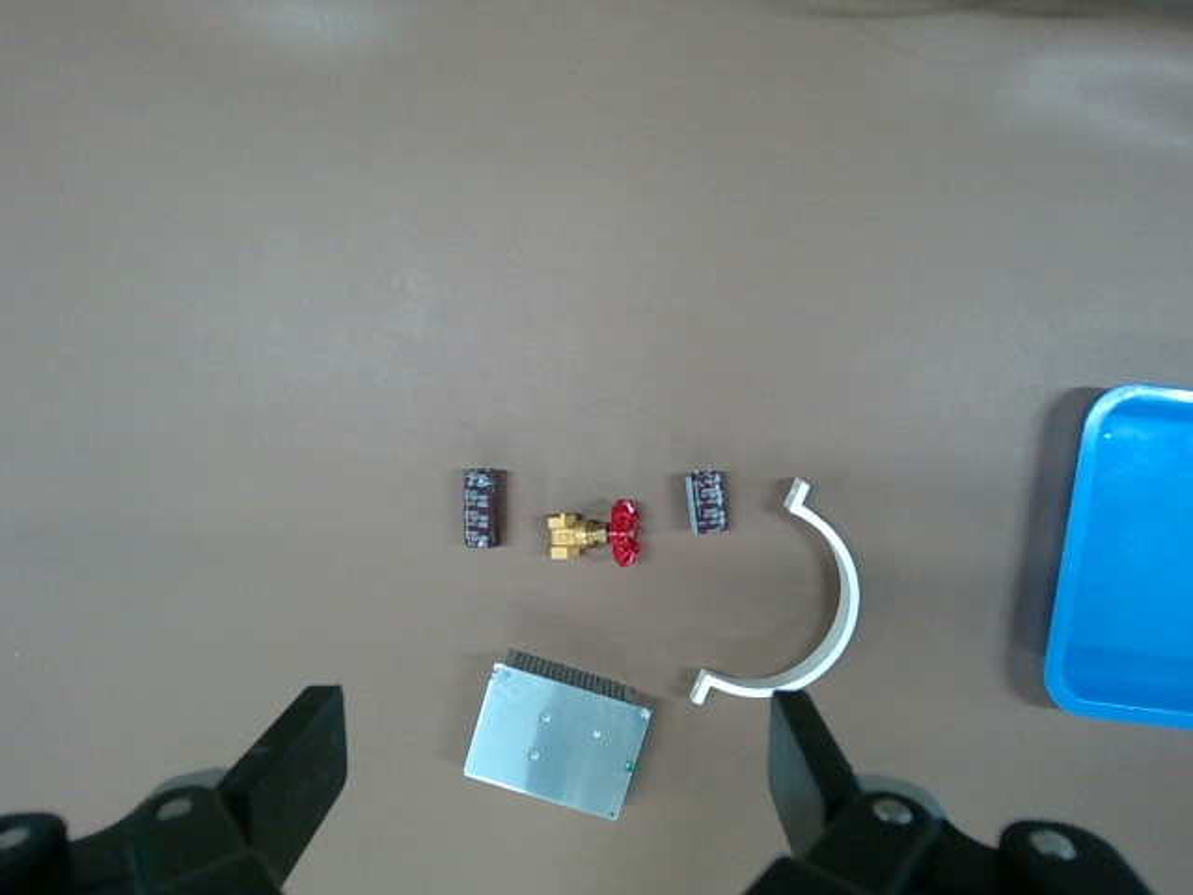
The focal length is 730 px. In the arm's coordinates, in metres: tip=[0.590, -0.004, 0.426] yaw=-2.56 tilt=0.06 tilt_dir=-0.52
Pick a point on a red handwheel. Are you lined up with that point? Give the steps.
Red handwheel: pixel (623, 523)
Where the gripper would land: (605, 511)
Error right in the picture ≈ 0.015 m
Error up in the picture ≈ -0.005 m
Picture right, in the arm's axes = (cos(yaw), sin(yaw)) = (cos(-2.56), sin(-2.56)) = (-0.836, -0.549)
Picture up, in the arm's axes = (-sin(yaw), cos(yaw)) = (0.549, -0.836)
Move = error right · picture right + error up · picture up = 0.015 · (-0.836, -0.549) + (-0.005) · (0.549, -0.836) = (-0.015, -0.004) m
Target = tip + move = (0.590, -0.004) + (-0.015, -0.004) = (0.575, -0.008) m
Distance to move = √((-0.015)² + (-0.004)²) = 0.016 m
Lined up (within 0.02 m)? 0.016 < 0.02, so yes
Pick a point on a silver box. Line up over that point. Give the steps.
Silver box: pixel (562, 731)
Where the gripper would land: (605, 511)
Error right in the picture ≈ -0.037 m
Error up in the picture ≈ -0.172 m
Picture right, in the arm's axes = (cos(yaw), sin(yaw)) = (cos(-2.56), sin(-2.56)) = (-0.836, -0.549)
Picture up, in the arm's axes = (-sin(yaw), cos(yaw)) = (0.549, -0.836)
Move = error right · picture right + error up · picture up = -0.037 · (-0.836, -0.549) + (-0.172) · (0.549, -0.836) = (-0.063, 0.164) m
Target = tip + move = (0.590, -0.004) + (-0.063, 0.164) = (0.527, 0.160) m
Distance to move = √((-0.063)² + 0.164²) = 0.176 m
Lined up already (within 0.02 m)? 0.176 ≥ 0.02, so no
